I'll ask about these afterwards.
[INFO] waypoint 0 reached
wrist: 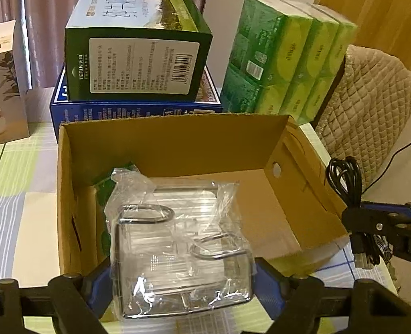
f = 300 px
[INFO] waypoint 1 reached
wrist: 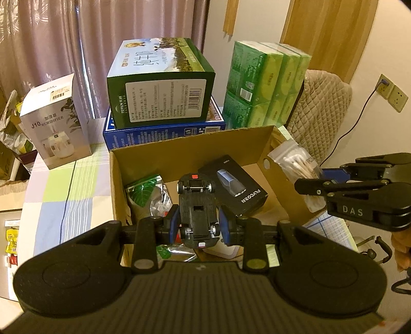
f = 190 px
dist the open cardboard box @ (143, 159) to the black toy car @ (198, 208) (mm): 213
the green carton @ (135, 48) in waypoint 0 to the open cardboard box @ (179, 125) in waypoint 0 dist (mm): 123
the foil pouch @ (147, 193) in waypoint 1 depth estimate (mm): 352
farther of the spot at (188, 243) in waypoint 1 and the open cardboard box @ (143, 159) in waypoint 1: open cardboard box @ (143, 159) in waypoint 1
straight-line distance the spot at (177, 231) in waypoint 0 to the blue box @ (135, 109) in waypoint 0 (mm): 354
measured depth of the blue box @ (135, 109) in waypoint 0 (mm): 456
